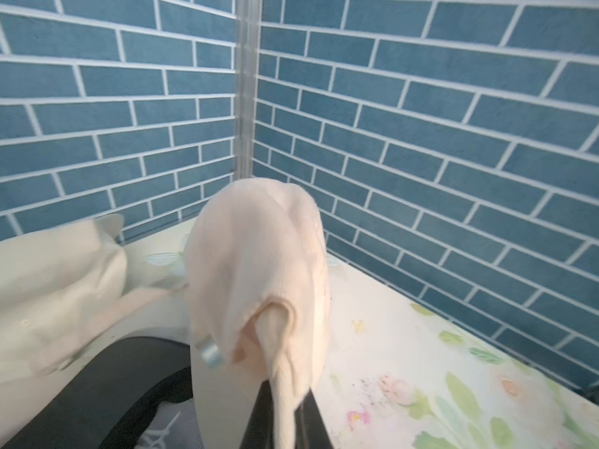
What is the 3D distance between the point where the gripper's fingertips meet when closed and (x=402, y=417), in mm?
274

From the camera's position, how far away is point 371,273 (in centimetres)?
54.3

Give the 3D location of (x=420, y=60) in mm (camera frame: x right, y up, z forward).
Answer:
(169, 215, 382)

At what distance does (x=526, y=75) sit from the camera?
332mm

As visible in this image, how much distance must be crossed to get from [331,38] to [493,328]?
535mm

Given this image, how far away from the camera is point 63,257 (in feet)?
0.792

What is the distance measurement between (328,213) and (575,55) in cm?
37.2

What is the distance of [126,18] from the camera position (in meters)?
0.352

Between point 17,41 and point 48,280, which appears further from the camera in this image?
point 17,41

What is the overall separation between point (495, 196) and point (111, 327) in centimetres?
54.5

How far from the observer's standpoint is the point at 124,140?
1.339 ft

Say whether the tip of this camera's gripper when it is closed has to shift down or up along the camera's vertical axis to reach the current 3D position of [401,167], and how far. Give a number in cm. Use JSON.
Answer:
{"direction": "up", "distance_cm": 14.3}

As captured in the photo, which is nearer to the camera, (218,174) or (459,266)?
(459,266)

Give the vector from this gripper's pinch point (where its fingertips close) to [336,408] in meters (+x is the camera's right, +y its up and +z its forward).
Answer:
(0.048, -0.137, 0.182)

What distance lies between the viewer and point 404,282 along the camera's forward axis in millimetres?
509

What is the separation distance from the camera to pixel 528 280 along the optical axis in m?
0.397

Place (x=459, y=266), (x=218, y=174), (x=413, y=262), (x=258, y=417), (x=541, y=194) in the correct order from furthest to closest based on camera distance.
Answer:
(x=218, y=174) → (x=413, y=262) → (x=459, y=266) → (x=541, y=194) → (x=258, y=417)

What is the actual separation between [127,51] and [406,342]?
0.574 meters

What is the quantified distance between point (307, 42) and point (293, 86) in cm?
6.8

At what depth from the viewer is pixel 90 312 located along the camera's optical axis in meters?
0.276

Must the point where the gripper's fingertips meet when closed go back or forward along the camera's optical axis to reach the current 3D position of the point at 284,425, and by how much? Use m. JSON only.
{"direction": "back", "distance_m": 0.026}

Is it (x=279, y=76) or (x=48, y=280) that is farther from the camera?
(x=279, y=76)

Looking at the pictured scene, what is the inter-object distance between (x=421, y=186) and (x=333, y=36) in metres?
0.272

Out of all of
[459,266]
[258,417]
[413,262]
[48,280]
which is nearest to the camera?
[258,417]

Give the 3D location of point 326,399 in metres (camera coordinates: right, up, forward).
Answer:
(0.030, -0.189, 0.280)

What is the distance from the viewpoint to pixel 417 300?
1.662ft

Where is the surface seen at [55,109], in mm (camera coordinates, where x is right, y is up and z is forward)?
(-327, 144, 323)
